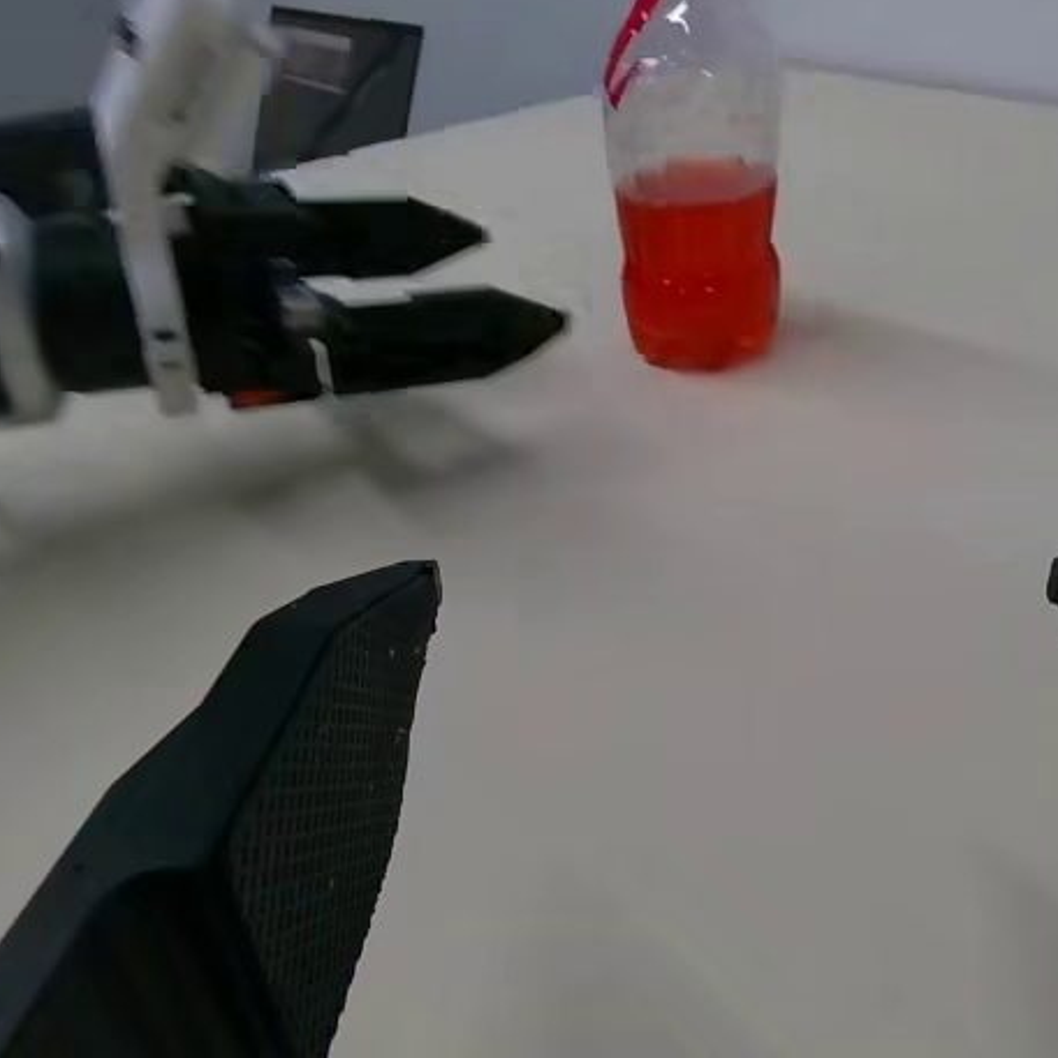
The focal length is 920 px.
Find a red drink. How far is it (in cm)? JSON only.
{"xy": [695, 214], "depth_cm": 31.1}
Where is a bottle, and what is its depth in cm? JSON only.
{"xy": [695, 68], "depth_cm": 29.1}
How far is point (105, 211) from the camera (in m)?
0.250
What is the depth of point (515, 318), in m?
0.280
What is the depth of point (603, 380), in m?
0.359
